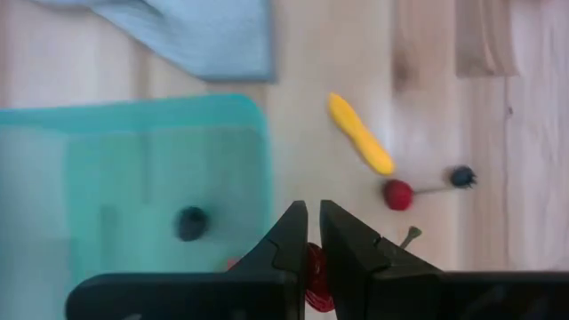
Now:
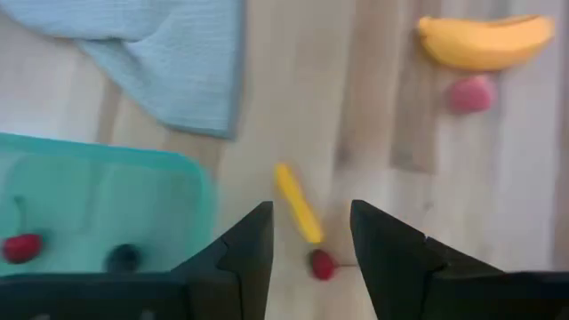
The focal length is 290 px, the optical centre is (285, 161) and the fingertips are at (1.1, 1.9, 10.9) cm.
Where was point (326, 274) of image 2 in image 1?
[402, 204]
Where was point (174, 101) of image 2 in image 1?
[206, 47]
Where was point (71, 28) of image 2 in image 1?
out of view
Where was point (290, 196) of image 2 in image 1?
[348, 126]
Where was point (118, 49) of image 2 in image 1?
[137, 4]
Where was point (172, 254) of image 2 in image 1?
[236, 210]
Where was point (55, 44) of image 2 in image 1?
[69, 13]
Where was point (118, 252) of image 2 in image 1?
[183, 216]
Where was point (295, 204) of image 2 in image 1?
[355, 134]
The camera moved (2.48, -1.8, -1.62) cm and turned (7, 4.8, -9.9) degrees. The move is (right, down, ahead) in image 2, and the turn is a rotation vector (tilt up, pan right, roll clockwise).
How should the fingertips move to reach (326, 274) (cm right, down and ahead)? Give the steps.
Same point in image 1: (402, 204)
Lens distortion: small
With the camera's turn undone = (402, 204) rotated by (-7, -4.8, 9.9) degrees = (366, 257)
Shift in x = 366 - 326 = 40 px
Pixels from centre = 366 - 285 = 81 px
Depth = (focal length * move right - pixels from centre * move ahead) / shift = (290 * 2.48 - 81 * (-1.62)) / 40 = (719.2 - (-131.22)) / 40 = 850.42 / 40 = 21.3 cm
Right of the camera = (x - centre x) * depth / focal length = (326 - 285) * 21.3 / 290 = 3.0 cm
Down from the camera = (y - centre y) * depth / focal length = (274 - 161) * 21.3 / 290 = 8.3 cm
Offset = (right, down, depth) - fingertips = (3.0, 8.3, 21.3) - (1.1, 1.9, 10.9) = (1.9, 6.4, 10.4) cm
Is that point where the fingertips would close? no
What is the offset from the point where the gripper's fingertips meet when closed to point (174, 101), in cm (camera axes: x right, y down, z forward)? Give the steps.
Same point in image 1: (206, 47)
Lens distortion: small
With the camera's turn undone = (206, 47) rotated by (-7, -4.8, 9.9) degrees = (201, 70)
Shift in y = 70 - 101 = -31 px
Pixels from centre = 70 - 161 = -91 px
Depth = (focal length * move down - pixels from centre * move ahead) / shift = (290 * (-1.8) - (-91) * (-1.62)) / (-31) = (-522 - 147.42) / (-31) = -669.42 / (-31) = 21.6 cm
Right of the camera = (x - centre x) * depth / focal length = (174 - 285) * 21.6 / 290 = -8.3 cm
Down from the camera = (y - centre y) * depth / focal length = (101 - 161) * 21.6 / 290 = -4.5 cm
Offset = (right, down, depth) - fingertips = (-8.3, -4.5, 21.6) - (1.1, 1.9, 10.9) = (-9.4, -6.4, 10.7) cm
Is that point where the fingertips would close? no
